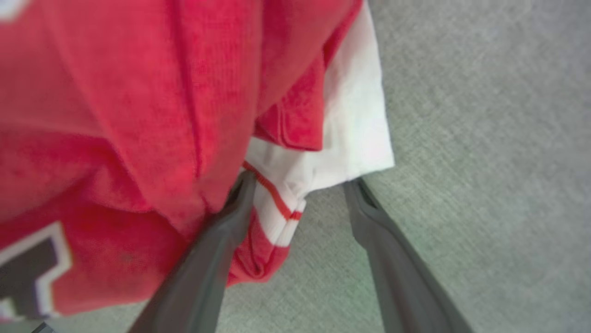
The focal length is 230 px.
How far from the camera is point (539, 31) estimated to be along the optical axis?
0.247 ft

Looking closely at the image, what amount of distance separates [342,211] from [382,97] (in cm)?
4.6

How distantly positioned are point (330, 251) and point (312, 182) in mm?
32

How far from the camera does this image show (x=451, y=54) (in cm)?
7.8

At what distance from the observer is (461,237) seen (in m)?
0.091

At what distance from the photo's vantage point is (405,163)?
3.37 inches

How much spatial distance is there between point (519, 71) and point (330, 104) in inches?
2.75

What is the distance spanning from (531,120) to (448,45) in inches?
1.71

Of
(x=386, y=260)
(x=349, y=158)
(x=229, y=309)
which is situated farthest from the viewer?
(x=229, y=309)

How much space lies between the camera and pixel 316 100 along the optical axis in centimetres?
7.6

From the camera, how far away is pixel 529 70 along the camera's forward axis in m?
0.078

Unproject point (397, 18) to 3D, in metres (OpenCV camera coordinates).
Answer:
(0.035, -0.050, 0.076)

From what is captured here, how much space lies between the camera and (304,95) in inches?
2.95

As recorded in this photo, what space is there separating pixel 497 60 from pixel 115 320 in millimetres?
219

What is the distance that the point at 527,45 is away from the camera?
0.076m

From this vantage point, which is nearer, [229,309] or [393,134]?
[393,134]

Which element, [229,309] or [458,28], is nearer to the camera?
[458,28]

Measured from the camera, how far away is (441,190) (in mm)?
87

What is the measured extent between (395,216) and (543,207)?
6.2 cm

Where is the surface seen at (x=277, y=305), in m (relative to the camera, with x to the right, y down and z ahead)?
(-0.008, 0.067, 0.106)

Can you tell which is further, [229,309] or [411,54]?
[229,309]

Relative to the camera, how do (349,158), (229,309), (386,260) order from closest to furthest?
(386,260)
(349,158)
(229,309)

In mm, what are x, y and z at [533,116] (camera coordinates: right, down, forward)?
(90, -18, 81)
